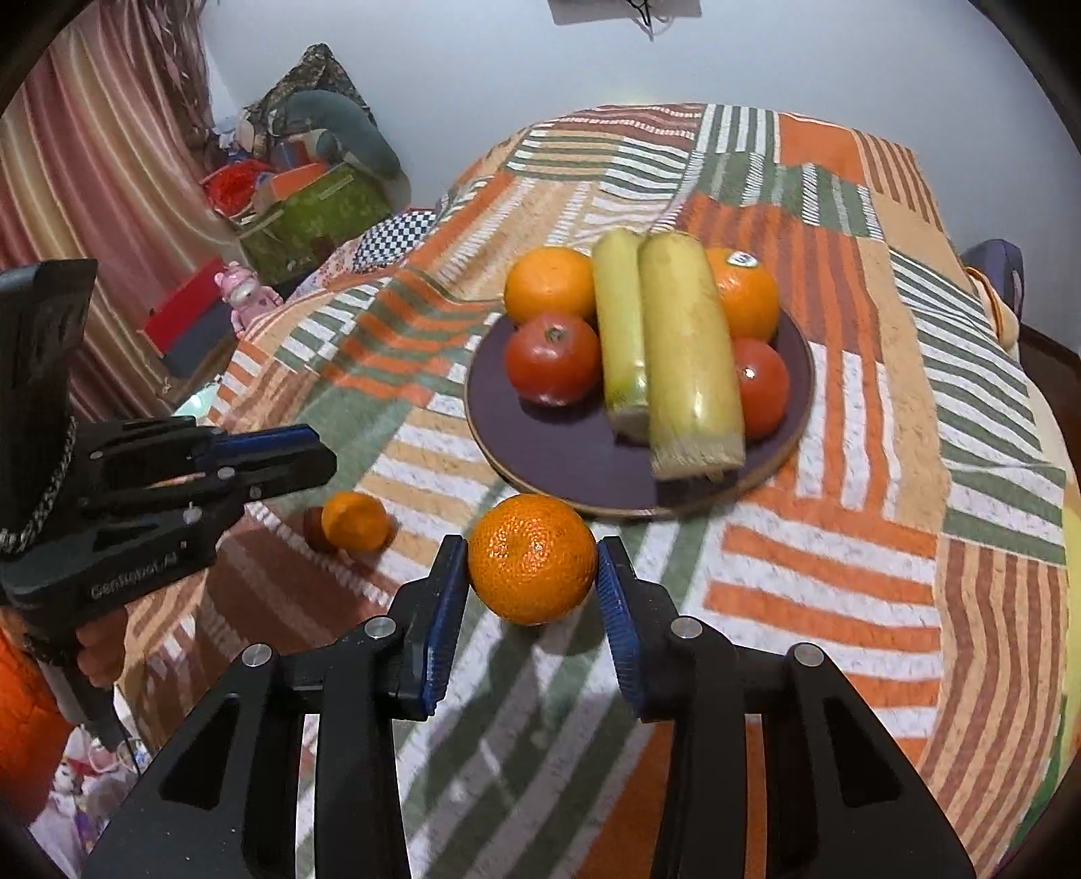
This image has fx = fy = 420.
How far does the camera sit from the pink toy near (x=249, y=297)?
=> Depth: 73.6 centimeters.
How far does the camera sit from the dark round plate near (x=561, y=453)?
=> Depth: 20.3 centimeters.
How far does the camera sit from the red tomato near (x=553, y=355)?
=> Depth: 19.3 centimeters.
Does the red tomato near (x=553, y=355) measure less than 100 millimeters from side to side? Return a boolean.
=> True
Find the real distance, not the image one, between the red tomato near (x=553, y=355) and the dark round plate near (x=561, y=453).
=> The distance is about 4.7 centimeters.
